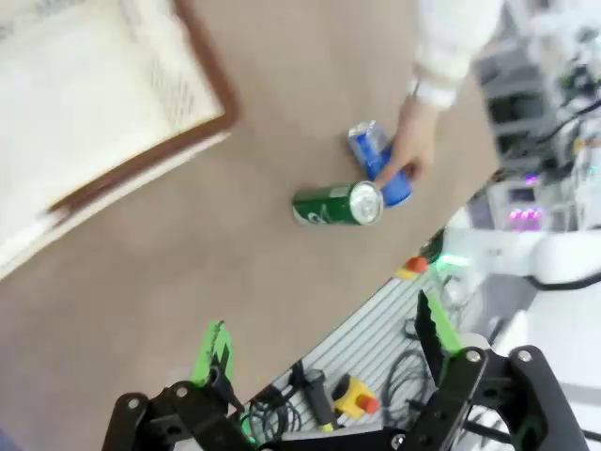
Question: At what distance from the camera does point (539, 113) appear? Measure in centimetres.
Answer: ~189.8 centimetres

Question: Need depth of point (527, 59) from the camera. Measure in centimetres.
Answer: ~228.1 centimetres

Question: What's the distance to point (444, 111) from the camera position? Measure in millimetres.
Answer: ~694 millimetres

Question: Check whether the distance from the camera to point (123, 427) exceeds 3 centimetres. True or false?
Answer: true

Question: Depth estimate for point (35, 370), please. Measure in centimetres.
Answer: ~30.1 centimetres

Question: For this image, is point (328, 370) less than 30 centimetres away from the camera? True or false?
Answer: false

